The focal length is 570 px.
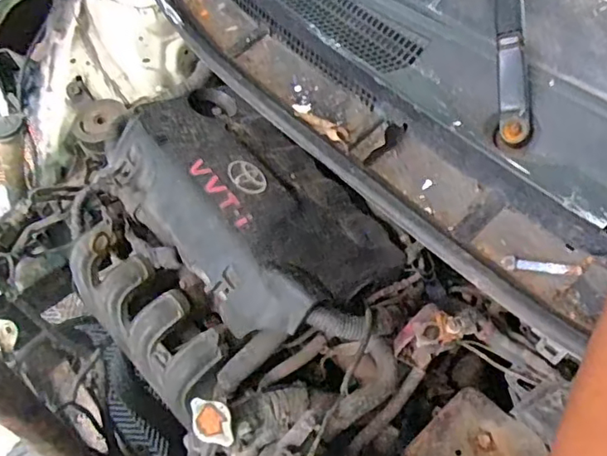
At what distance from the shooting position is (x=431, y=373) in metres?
0.903

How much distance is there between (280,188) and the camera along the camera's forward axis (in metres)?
0.775

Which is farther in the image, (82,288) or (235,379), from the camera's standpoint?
(82,288)

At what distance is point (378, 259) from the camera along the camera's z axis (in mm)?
758

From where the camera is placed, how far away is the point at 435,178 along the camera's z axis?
613 mm

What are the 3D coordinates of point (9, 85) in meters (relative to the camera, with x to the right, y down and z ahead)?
(-0.549, -0.265, 1.057)

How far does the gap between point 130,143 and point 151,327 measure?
0.262 meters

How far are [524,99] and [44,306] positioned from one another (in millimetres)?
934

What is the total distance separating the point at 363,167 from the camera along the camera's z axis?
0.619 m

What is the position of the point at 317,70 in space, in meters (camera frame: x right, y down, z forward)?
(0.018, -0.196, 0.708)

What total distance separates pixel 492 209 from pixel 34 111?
861 millimetres

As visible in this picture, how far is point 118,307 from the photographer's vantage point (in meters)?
0.803

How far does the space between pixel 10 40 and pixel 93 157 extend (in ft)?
0.924

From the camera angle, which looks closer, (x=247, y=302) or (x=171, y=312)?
(x=247, y=302)

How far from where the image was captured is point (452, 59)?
0.634 m

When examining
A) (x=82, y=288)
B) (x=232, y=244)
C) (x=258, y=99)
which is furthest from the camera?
(x=82, y=288)

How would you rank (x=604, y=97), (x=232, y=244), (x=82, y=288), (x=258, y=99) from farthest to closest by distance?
(x=82, y=288)
(x=232, y=244)
(x=258, y=99)
(x=604, y=97)

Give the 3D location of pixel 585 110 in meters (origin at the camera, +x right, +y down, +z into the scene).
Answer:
(0.284, -0.118, 0.571)

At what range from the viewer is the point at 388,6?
2.236 ft

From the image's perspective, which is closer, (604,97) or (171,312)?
(604,97)

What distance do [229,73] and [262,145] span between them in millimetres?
173

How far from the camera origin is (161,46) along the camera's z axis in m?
0.987

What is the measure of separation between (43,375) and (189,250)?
2.098 feet
